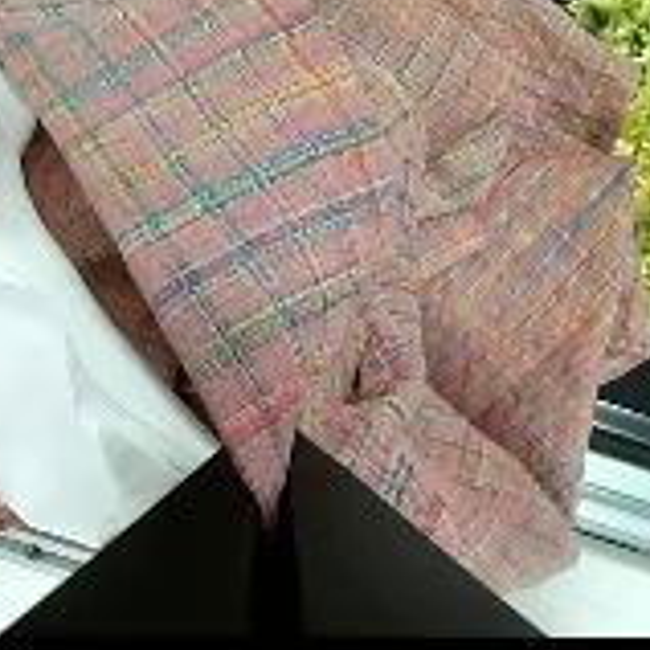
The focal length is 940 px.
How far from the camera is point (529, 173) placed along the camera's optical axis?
361mm

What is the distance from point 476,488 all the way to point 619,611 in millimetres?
138

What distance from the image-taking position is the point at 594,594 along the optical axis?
443 millimetres

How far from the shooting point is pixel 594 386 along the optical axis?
1.239 ft

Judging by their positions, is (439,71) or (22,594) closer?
(439,71)

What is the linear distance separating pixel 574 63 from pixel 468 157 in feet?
0.19

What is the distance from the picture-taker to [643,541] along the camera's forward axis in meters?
0.44

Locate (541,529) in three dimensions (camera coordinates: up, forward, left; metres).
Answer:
(-0.081, 0.375, -0.086)

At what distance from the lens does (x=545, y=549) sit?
377mm

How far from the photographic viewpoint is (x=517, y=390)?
38.0 centimetres

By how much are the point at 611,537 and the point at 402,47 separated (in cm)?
24.6

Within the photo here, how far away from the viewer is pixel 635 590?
440mm

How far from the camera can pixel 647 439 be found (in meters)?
0.42

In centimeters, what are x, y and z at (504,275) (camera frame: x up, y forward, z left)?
(1.8, 35.8, -6.7)

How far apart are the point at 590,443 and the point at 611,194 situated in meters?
0.13

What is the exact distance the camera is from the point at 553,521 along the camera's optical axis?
379mm

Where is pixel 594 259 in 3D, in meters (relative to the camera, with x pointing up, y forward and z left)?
(0.024, 0.353, -0.099)

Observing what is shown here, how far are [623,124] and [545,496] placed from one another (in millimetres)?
150
